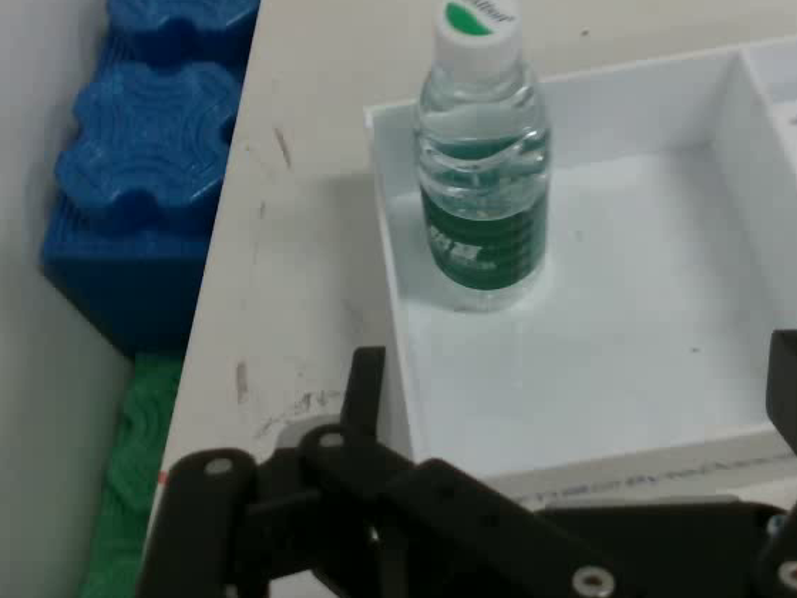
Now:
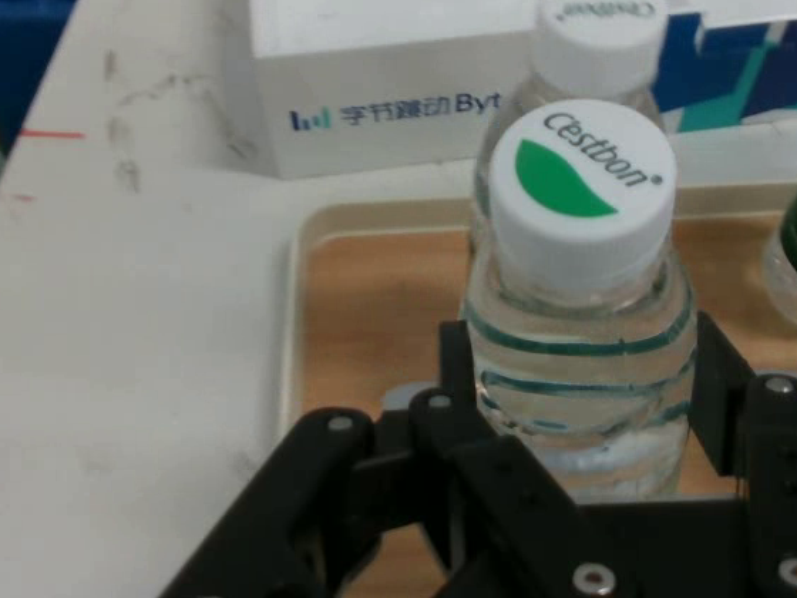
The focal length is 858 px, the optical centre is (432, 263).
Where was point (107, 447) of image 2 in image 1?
out of view
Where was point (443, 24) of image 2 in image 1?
[587, 314]
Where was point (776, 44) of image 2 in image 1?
out of view
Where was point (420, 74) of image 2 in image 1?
[594, 471]
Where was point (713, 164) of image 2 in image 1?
out of view
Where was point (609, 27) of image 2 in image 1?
out of view
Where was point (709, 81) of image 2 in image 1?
out of view
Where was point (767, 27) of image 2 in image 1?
out of view
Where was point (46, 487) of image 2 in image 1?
out of view
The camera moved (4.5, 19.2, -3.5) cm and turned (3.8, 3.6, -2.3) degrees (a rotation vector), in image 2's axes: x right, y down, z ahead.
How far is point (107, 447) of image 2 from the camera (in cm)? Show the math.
Match in image 1: out of view, so can't triangulate
Depth ≈ 34.1 cm
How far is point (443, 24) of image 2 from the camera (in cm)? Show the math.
Match in image 1: (587, 314)
Lens distortion: small
Without the rotation = (587, 314) rotated by (-3.8, -3.6, 2.3) degrees = (529, 376)
Shift in y = 376 − 24 = 352 px
Pixels from centre = 376 − 263 = 113 px
Depth = (focal length × move down − pixels from centre × move ahead) / shift = (858 × 19.2 − 113 × (-3.5)) / 352 = (16473.6 − (-395.5)) / 352 = 16869.1 / 352 = 47.9 cm
